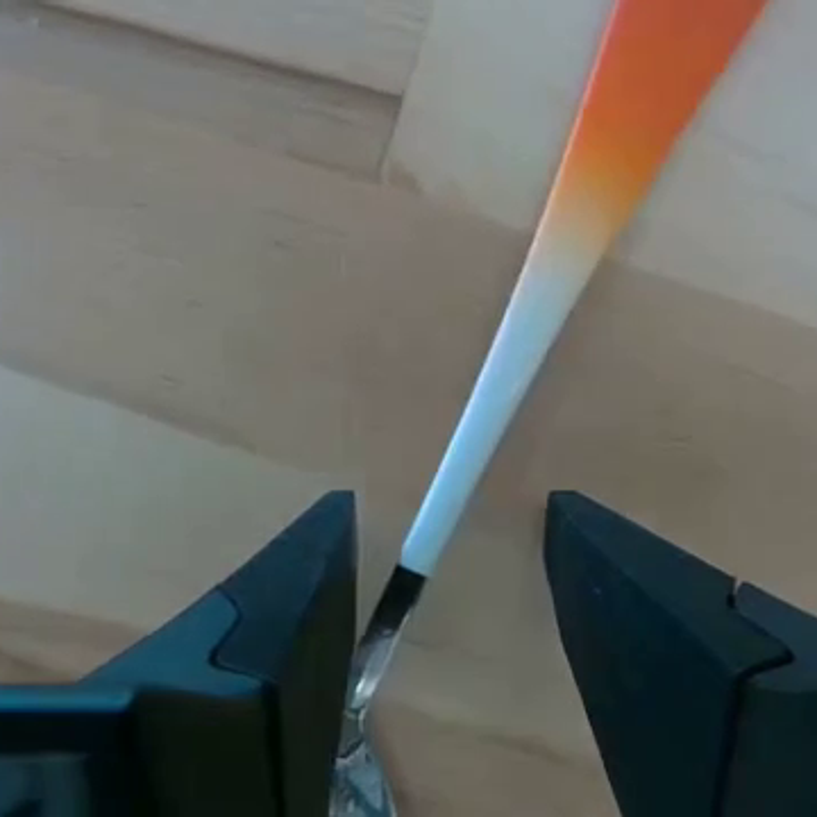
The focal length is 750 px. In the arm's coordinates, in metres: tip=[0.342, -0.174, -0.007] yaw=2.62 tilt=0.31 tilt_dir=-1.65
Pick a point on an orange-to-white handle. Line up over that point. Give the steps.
Orange-to-white handle: at (670, 37)
Going straight down, the gripper lands at: (467, 528)
Error right in the image ~ 0.027 m
Error up in the image ~ 0.070 m
Image right, in the arm's axes = (cos(yaw), sin(yaw)) = (cos(2.62), sin(2.62)) = (-0.867, 0.498)
Image up, in the arm's axes = (-sin(yaw), cos(yaw)) = (-0.498, -0.867)
Move = error right * image right + error up * image up = 0.027 * (-0.867, 0.498) + 0.070 * (-0.498, -0.867) = (-0.058, -0.047) m
Goal = tip + move = (0.342, -0.174) + (-0.058, -0.047) = (0.284, -0.221) m
Length of the move = sqrt((-0.058)**2 + (-0.047)**2) = 0.075 m
Already lined up (within 0.02 m)? 0.075 >= 0.02, so no
